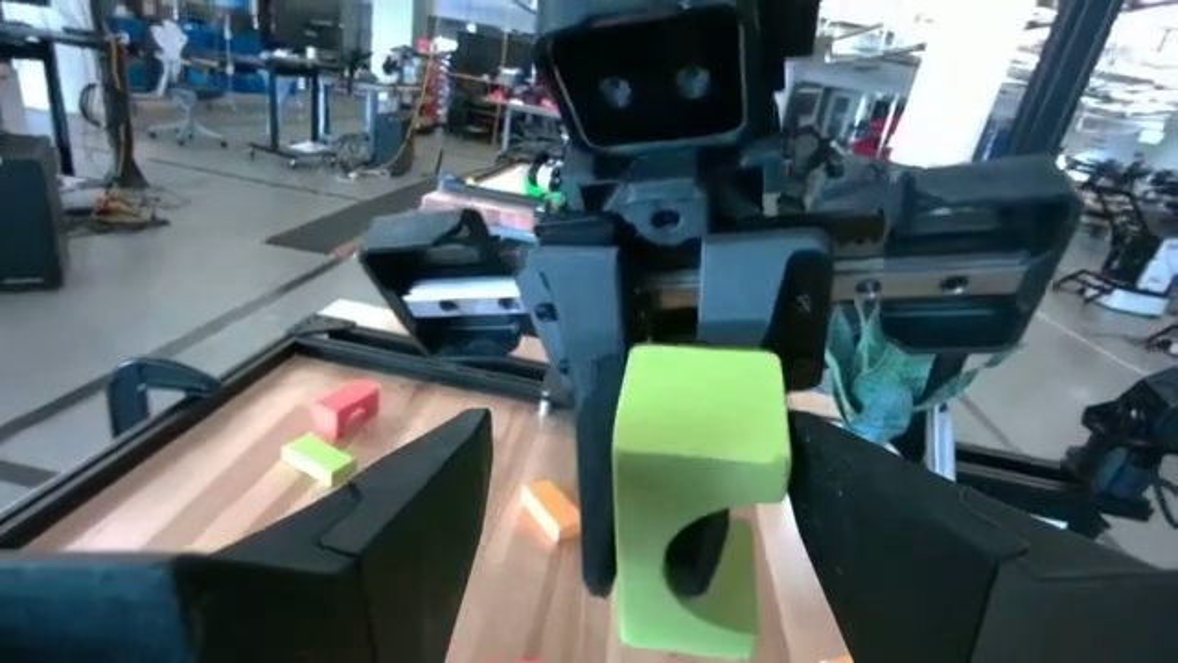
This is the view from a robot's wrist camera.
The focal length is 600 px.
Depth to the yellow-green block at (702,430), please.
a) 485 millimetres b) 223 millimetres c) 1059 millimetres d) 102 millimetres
d
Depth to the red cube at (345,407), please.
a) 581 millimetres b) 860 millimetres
a
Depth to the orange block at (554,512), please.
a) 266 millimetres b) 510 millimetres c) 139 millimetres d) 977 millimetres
b
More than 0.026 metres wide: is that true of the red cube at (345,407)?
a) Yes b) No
a
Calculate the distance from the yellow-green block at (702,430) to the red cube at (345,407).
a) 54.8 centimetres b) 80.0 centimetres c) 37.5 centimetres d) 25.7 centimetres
a
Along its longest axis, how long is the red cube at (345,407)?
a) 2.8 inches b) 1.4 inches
a
